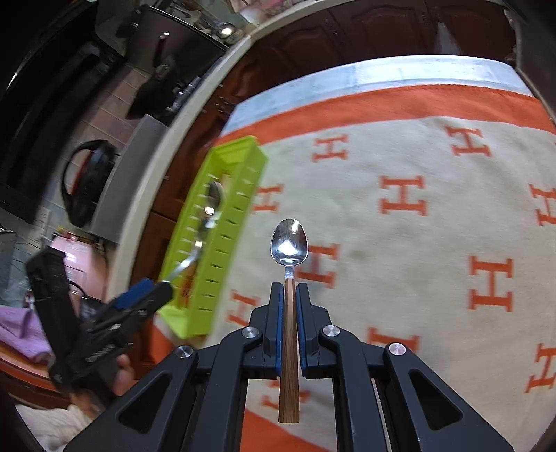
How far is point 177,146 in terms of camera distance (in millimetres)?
476

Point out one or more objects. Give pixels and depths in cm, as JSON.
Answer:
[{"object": "small metal spoon", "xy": [289, 243], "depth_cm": 14.3}, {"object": "tray", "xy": [222, 243], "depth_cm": 27.4}]

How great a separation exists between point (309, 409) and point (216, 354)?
16.6 centimetres

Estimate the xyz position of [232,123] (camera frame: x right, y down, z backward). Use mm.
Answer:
(-138, -287, -465)

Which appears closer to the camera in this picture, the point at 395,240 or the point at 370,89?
the point at 395,240

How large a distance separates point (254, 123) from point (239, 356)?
0.43 meters

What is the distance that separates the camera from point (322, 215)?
23.2 cm

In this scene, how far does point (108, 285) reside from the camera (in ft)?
1.35

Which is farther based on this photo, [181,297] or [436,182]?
[181,297]

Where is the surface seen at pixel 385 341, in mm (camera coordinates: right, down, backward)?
(83, 87, -153)

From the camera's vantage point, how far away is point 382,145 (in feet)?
0.70

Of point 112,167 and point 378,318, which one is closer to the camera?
point 378,318

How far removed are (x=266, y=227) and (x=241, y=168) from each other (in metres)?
0.09

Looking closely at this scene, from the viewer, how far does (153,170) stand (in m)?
0.43

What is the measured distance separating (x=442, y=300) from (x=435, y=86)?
0.935 feet

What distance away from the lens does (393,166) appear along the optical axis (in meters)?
0.20

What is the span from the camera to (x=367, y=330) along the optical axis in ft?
0.55

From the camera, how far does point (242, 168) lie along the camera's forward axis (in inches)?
10.96
